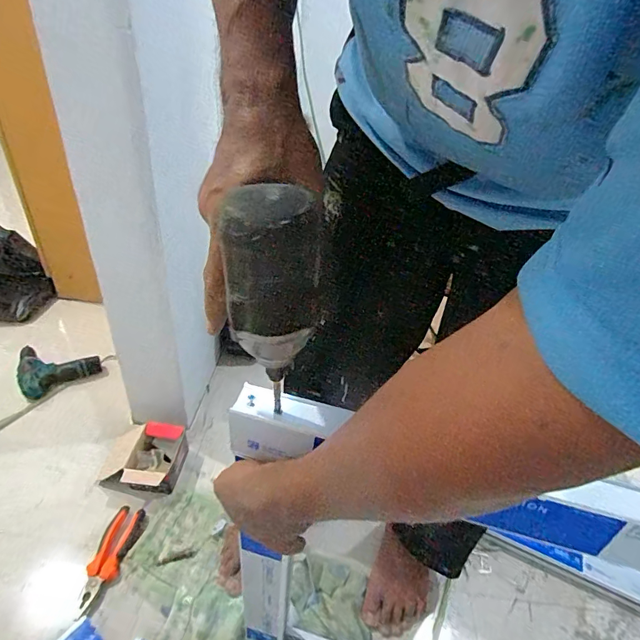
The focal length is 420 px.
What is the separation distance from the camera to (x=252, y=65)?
0.27 metres

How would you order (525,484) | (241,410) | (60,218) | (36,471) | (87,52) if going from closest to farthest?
(525,484) → (241,410) → (87,52) → (36,471) → (60,218)

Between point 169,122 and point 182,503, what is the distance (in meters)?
0.74

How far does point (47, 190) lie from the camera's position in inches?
49.13

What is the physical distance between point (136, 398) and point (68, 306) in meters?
0.67

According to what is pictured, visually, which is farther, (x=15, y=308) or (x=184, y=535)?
(x=15, y=308)

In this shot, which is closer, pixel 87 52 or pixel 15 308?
pixel 87 52

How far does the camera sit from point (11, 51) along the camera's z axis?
1043 millimetres

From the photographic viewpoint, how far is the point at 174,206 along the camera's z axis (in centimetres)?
76.1

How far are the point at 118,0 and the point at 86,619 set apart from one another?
0.93 metres

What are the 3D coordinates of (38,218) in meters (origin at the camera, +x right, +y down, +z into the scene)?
(-0.842, -0.304, 1.250)

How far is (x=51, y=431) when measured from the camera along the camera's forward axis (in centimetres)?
101.1

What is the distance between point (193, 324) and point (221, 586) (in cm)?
52.8

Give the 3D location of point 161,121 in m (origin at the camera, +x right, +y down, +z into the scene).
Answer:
(-0.255, -0.320, 0.676)

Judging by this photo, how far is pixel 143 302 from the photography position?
83.7 cm

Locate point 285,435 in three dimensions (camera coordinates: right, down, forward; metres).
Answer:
(-0.030, 0.102, 0.367)

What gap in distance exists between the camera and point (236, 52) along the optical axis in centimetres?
27.6

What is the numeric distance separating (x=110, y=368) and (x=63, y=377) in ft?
0.37

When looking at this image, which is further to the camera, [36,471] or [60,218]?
[60,218]

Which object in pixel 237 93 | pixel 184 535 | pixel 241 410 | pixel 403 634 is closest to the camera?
pixel 237 93

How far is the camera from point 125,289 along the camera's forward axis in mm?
822

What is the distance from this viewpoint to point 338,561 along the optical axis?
2.640 ft

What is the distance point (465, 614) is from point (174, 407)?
0.73m
